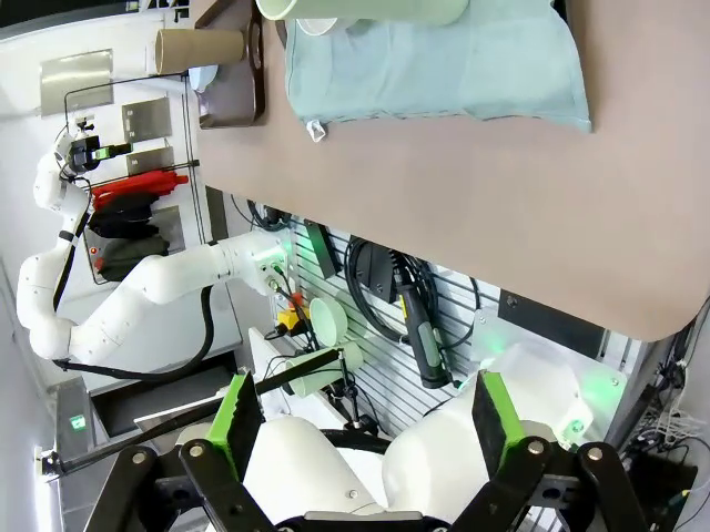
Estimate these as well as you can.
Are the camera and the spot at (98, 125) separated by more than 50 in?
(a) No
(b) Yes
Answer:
(b) Yes
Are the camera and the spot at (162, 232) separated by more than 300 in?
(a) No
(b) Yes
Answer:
(a) No
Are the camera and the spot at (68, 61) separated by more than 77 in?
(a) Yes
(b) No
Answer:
(a) Yes
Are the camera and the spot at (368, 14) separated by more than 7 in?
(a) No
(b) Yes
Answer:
(b) Yes
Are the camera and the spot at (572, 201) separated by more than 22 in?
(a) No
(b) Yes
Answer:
(a) No
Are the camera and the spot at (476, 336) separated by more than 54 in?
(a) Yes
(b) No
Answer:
(b) No
